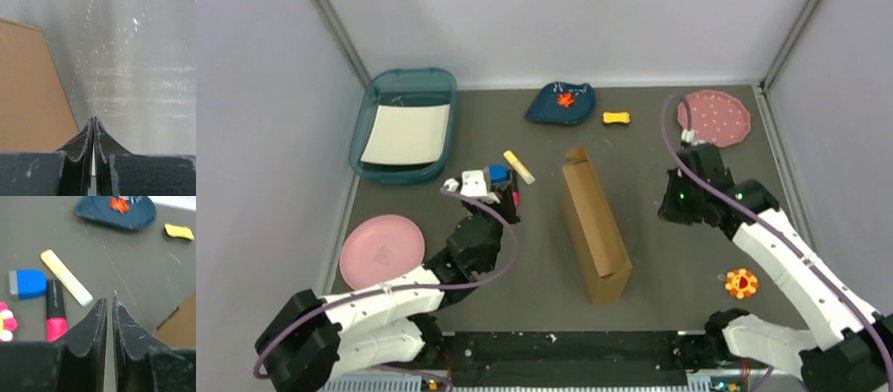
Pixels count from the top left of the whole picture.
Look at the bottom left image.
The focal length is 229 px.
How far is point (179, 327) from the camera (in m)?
0.261
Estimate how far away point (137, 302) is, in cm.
39.9
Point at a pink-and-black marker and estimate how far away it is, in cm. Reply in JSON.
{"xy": [55, 316], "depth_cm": 32.3}
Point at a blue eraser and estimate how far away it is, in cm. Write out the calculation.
Location: (28, 283)
Endpoints: (8, 285), (46, 284)
Span in pixels = √((46 - 8)² + (285 - 284)²) = 38 px
Actual span ≈ 5.3 cm
Distance = focal length · actual span / span in pixels = 229 · 5.3 / 38 = 31.9 cm
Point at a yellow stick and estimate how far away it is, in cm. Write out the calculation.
Location: (66, 277)
Endpoints: (43, 251), (89, 303)
Span in pixels = √((89 - 43)² + (303 - 251)²) = 69 px
Actual span ≈ 11.9 cm
Distance = focal length · actual span / span in pixels = 229 · 11.9 / 69 = 39.5 cm
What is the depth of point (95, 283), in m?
0.400
